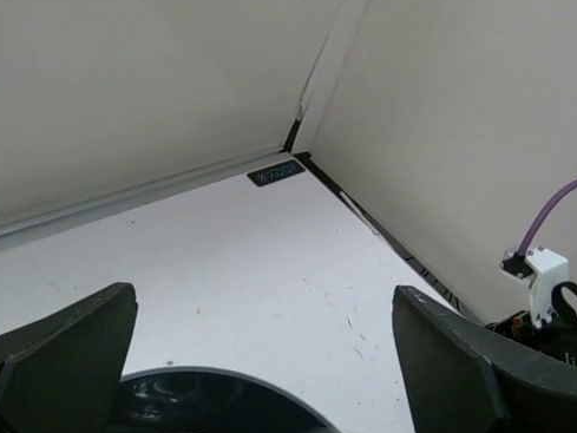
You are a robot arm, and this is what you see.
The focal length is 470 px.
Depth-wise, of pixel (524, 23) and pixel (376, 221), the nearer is pixel (524, 23).
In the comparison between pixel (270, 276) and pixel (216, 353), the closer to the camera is pixel (216, 353).
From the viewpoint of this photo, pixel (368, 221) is 84.3 cm away.
